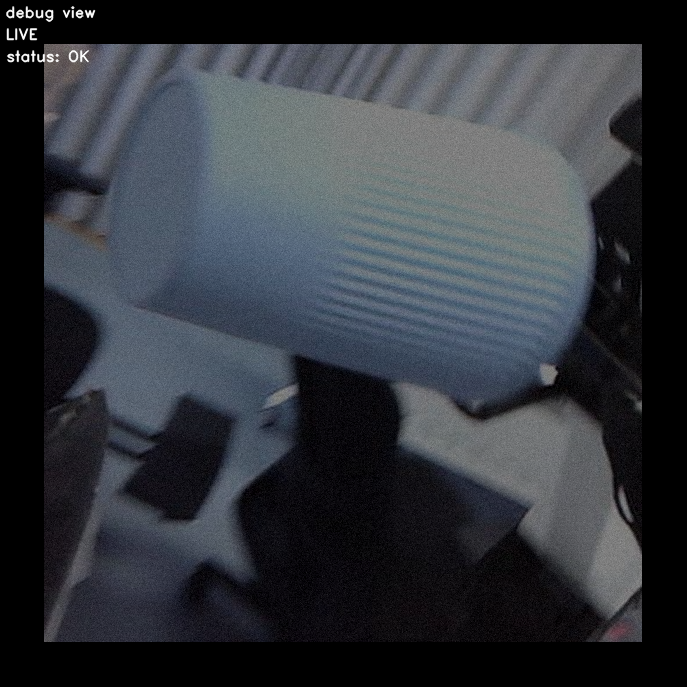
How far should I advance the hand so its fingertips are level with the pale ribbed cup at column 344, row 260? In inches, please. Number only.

3.1

